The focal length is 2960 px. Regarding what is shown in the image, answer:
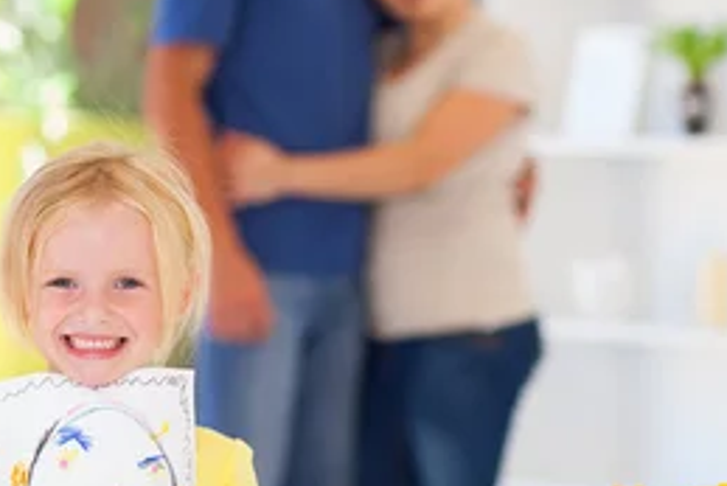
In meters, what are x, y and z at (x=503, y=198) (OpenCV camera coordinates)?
(0.20, -0.06, 4.28)

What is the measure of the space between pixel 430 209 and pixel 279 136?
0.80ft

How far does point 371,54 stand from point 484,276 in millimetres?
363

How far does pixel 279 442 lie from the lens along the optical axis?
13.6ft

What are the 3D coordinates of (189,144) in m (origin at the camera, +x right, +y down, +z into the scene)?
(-0.24, -0.14, 4.09)

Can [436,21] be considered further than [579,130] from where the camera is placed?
No

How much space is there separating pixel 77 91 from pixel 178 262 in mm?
3075

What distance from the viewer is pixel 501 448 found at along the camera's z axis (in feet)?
13.8

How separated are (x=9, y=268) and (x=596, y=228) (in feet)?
10.7

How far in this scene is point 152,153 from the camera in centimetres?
236

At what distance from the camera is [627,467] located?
5.51 m

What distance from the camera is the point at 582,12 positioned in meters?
5.45

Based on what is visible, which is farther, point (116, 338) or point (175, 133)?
point (175, 133)

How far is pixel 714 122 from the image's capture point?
5.29 metres

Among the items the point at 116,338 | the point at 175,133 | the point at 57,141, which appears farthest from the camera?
the point at 57,141

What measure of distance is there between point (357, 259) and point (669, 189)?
1296 millimetres

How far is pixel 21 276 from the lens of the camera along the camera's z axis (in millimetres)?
2274

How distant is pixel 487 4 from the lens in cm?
540

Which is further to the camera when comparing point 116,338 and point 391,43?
point 391,43

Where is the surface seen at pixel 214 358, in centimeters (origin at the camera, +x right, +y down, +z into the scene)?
(-21, 16, 418)

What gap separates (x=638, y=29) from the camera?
532 cm

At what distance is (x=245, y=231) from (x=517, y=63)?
46 cm

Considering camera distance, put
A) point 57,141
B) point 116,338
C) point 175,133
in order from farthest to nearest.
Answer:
point 57,141
point 175,133
point 116,338
